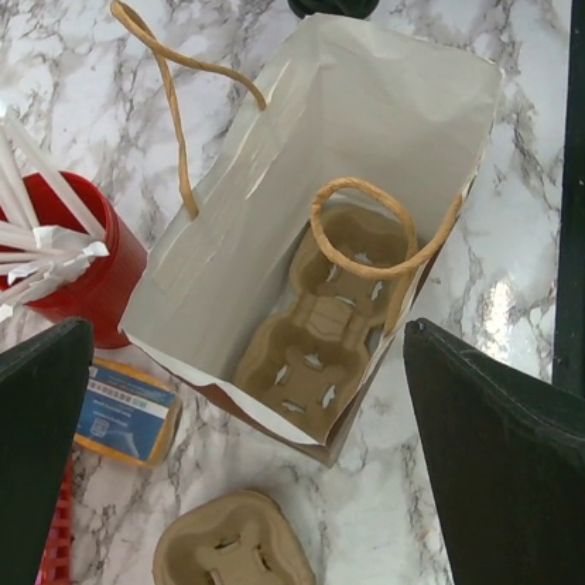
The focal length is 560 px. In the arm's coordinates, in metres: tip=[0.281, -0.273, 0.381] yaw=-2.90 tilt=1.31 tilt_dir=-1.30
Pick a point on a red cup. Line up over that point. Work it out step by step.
Red cup: pixel (98, 297)
Going straight down, the gripper lands at: (309, 459)
Offset right in the image ≈ -0.153 m
Offset up in the image ≈ 0.110 m
Image right, in the arm's axes = (cos(yaw), sin(yaw)) = (cos(-2.90), sin(-2.90)) = (-0.971, -0.239)
Image up, in the arm's axes = (-sin(yaw), cos(yaw)) = (0.239, -0.971)
Move = offset right * image right + offset up * image up = -0.153 * (-0.971, -0.239) + 0.110 * (0.239, -0.971) = (0.175, -0.070) m
Target = tip + move = (0.281, -0.273) + (0.175, -0.070) = (0.456, -0.343) m
Distance to move = sqrt(0.175^2 + (-0.070)^2) = 0.188 m
Lined up to begin with (within 0.02 m)? 0.188 >= 0.02, so no
